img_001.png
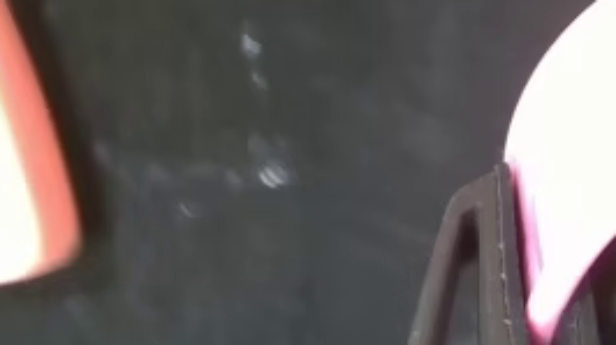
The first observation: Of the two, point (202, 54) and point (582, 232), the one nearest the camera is point (582, 232).
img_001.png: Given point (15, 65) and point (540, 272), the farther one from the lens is point (15, 65).
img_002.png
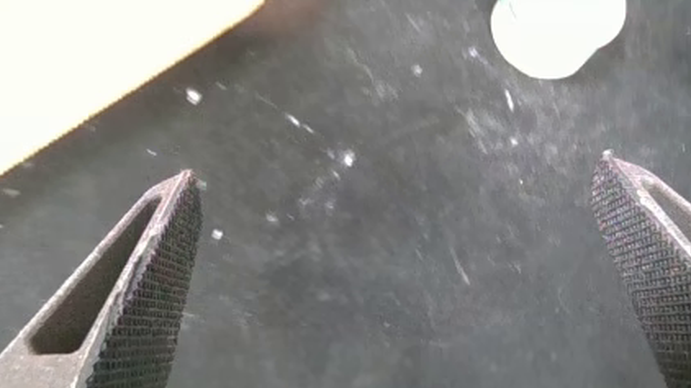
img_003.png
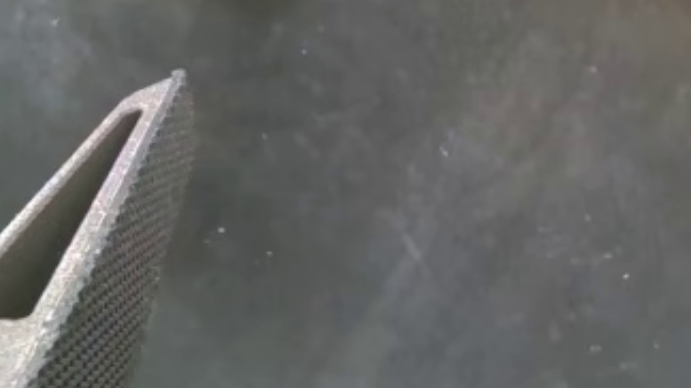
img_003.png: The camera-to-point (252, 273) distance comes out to 12.6 inches.
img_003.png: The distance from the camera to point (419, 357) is 12.1 inches.
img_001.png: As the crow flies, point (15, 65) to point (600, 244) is 7.3 inches.
